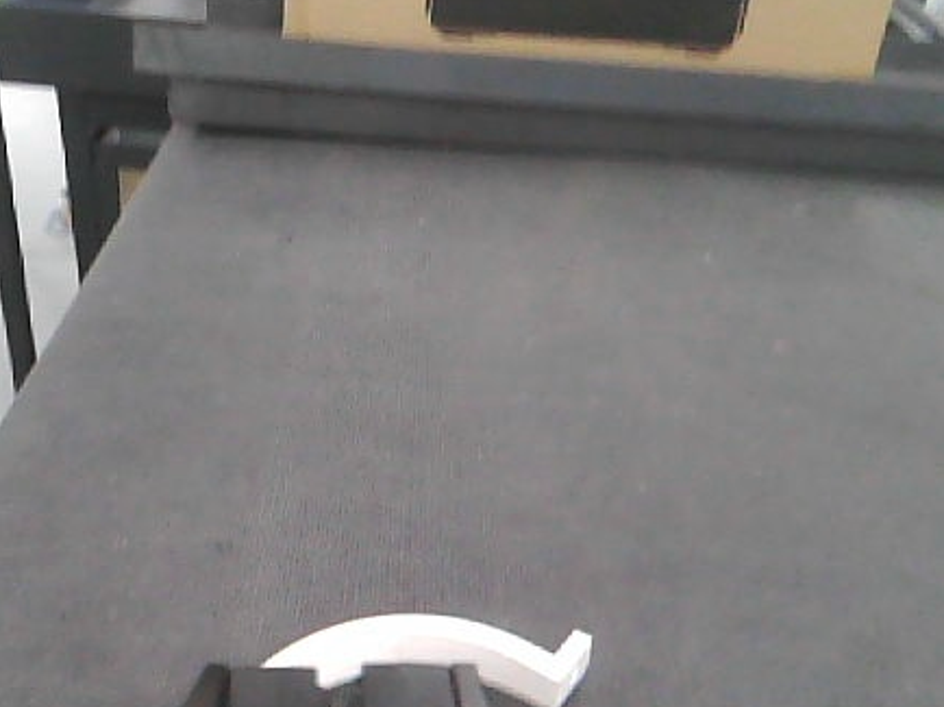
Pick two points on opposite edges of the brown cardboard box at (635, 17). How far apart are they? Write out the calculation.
Physical size ≈ 49.2 cm
Edge pixels: (286, 17), (886, 17)
Apparent size = 886 − 286 = 600 px
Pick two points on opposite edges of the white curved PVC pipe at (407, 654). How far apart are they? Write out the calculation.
Physical size ≈ 11.5 cm
Edge pixels: (295, 642), (584, 675)
Apparent size = √((584 − 295)² + (675 − 642)²) = 291 px
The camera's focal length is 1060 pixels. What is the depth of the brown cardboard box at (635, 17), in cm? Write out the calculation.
Depth = focal length × physical size / apparent size = 1060 × 49.2 / 600 = 86.9 cm
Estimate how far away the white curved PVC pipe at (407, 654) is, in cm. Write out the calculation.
Depth = focal length × physical size / apparent size = 1060 × 11.5 / 291 = 41.9 cm
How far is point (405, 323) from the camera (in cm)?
66.7
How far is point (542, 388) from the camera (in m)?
0.606
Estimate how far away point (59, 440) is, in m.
0.572
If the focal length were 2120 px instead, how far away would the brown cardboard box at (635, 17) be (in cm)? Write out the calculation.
Depth = focal length × physical size / apparent size = 2120 × 49.2 / 600 = 173.8 cm
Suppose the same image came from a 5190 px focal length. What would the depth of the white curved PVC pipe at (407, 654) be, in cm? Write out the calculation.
Depth = focal length × physical size / apparent size = 5190 × 11.5 / 291 = 205.1 cm
